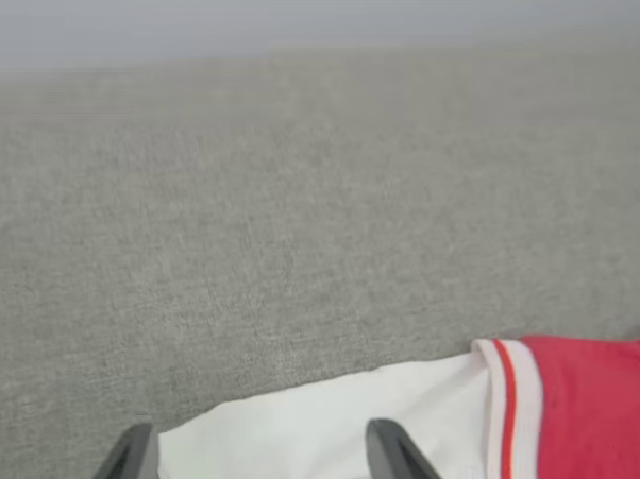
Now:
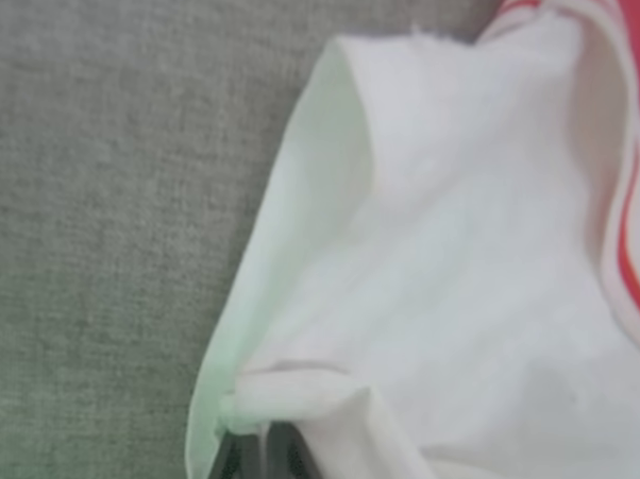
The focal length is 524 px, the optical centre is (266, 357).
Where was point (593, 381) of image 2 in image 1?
out of view
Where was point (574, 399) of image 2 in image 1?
out of view
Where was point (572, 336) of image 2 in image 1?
out of view
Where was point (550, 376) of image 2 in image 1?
out of view
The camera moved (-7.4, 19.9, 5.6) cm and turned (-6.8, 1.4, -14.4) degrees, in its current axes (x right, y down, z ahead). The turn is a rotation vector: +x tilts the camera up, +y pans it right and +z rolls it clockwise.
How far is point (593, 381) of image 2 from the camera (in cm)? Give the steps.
Same point in image 1: out of view, so can't triangulate
Estimated depth ≈ 11.1 cm
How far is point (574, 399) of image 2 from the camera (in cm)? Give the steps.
Same point in image 1: out of view, so can't triangulate
Estimated depth ≈ 11.0 cm
